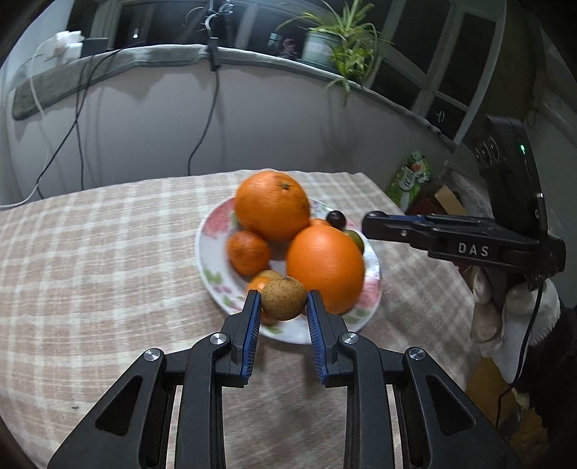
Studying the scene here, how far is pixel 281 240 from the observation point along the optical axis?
0.195 meters

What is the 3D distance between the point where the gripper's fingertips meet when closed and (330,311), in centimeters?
4.7

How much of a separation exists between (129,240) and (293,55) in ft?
3.730

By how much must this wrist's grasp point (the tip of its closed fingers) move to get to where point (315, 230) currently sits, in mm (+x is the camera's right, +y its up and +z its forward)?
(25, 43, 49)

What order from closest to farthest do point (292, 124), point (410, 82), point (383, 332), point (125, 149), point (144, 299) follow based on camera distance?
point (144, 299), point (383, 332), point (125, 149), point (292, 124), point (410, 82)

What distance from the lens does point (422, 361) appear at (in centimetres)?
6.0

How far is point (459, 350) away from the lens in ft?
0.624

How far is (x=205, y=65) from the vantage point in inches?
11.34

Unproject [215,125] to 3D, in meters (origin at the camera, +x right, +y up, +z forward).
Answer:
(-0.139, 0.232, 0.392)

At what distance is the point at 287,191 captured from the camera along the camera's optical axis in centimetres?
18.8

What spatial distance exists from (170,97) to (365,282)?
42.9 centimetres

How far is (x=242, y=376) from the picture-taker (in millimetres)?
65

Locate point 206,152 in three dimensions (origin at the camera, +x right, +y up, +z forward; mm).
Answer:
(-165, 187, 428)

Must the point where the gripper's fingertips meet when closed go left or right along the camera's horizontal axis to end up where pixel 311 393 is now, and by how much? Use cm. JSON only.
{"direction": "right", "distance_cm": 2.1}

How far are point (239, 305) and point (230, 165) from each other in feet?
1.314

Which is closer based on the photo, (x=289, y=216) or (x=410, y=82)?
(x=289, y=216)

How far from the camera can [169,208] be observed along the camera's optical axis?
235 millimetres

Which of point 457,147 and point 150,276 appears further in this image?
point 457,147

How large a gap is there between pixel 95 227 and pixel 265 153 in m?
0.400

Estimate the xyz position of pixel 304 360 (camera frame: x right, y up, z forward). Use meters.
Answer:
(0.016, -0.095, 0.157)

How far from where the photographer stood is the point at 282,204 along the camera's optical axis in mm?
182

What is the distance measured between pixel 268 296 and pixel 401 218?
0.120 m

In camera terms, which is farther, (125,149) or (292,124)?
(292,124)

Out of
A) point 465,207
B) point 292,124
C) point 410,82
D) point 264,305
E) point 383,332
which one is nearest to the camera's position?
point 264,305

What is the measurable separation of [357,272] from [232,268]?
0.339 ft

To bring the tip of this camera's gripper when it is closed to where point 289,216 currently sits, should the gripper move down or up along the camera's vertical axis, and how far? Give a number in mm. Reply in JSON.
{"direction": "up", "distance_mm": 54}

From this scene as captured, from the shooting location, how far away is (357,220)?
0.324 metres
